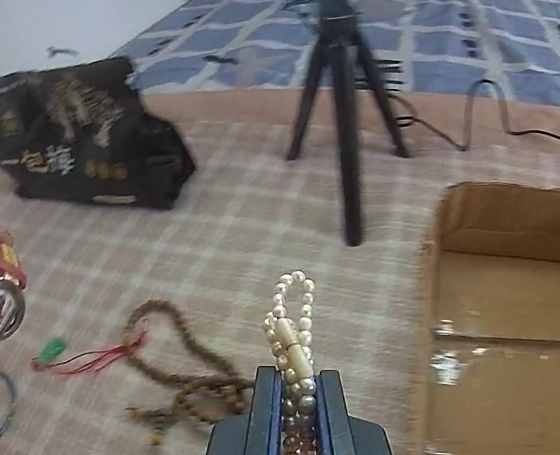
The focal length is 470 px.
Q: For this photo, is the black printed bag near (82, 142) or the open cardboard box near (535, 263) closer to the camera?
A: open cardboard box
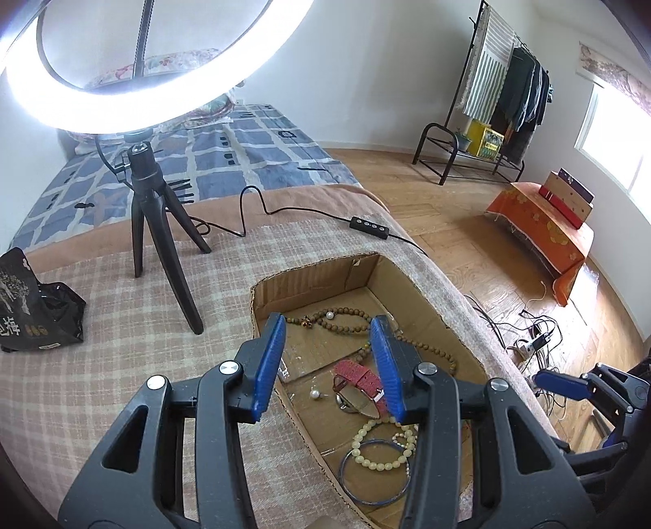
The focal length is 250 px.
Q: For this photo, is the pearl earring near (314, 394) or the point at (323, 469) closer to the camera?
A: point at (323, 469)
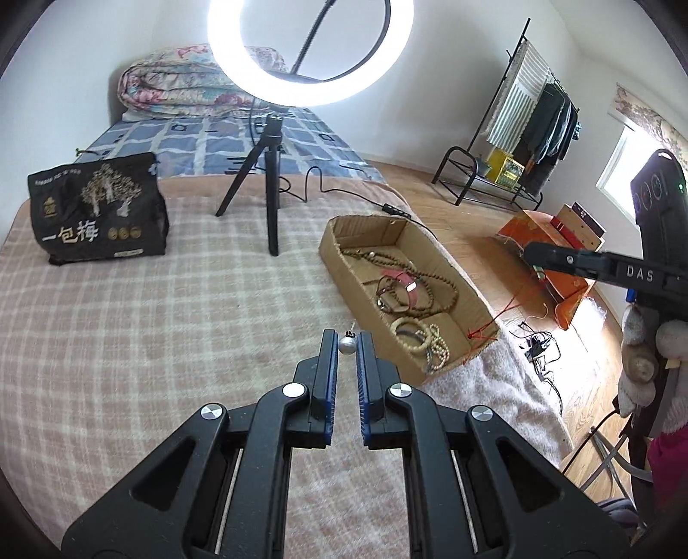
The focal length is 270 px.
Q: For this photo, is the cardboard box near (339, 257) or the silver bead near (346, 344) closer to the camera?
A: silver bead
